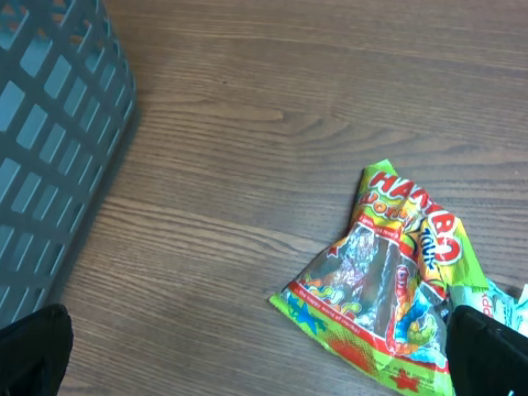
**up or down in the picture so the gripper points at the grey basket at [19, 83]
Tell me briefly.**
Up, in the image.

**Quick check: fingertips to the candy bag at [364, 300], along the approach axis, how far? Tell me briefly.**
Something like 5.3 in.

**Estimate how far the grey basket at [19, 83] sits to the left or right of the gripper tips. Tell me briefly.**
Just about 5.1 in to the left.

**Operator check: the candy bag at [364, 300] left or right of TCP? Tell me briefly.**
right

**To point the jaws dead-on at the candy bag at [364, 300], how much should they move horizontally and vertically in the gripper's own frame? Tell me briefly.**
Go 3.2 in to the right and 4.5 in down.

